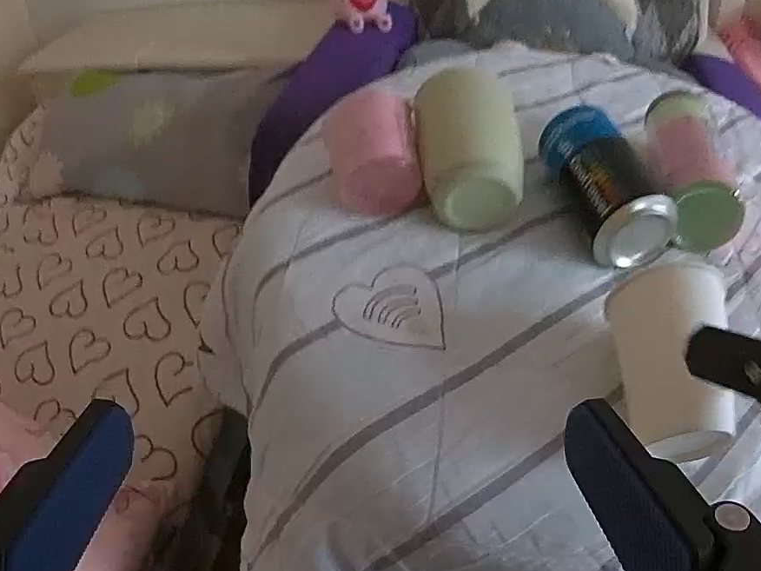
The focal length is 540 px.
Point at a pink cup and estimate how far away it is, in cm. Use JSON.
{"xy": [368, 132], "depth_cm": 35.1}
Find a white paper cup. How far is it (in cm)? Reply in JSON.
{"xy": [678, 414], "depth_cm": 20.0}
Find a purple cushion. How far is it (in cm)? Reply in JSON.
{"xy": [716, 73], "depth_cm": 83.9}
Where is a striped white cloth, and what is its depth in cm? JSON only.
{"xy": [407, 363], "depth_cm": 28.4}
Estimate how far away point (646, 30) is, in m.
0.932
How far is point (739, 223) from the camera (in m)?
0.301
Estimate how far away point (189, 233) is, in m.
1.013
